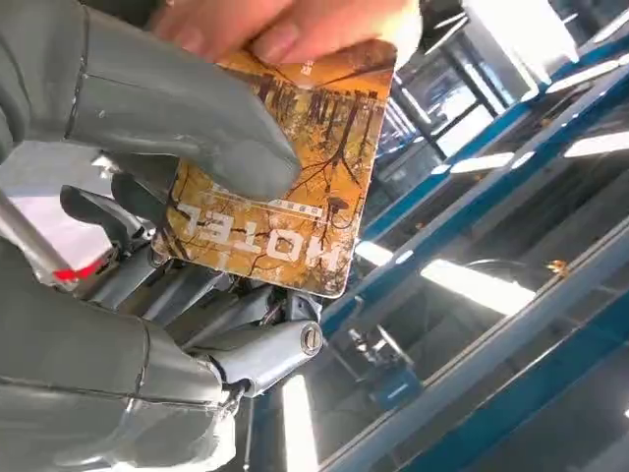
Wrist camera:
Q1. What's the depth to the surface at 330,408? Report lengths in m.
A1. I'd estimate 3.61 m.

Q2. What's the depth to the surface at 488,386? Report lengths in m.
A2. I'd estimate 2.72 m.

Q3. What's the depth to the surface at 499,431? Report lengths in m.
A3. I'd estimate 2.15 m.

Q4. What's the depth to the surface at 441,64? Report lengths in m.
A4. I'd estimate 5.23 m.

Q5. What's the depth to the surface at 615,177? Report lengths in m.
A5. I'd estimate 3.81 m.

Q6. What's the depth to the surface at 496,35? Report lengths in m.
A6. I'd estimate 5.14 m.

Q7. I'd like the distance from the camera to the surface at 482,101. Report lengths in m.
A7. About 5.34 m.

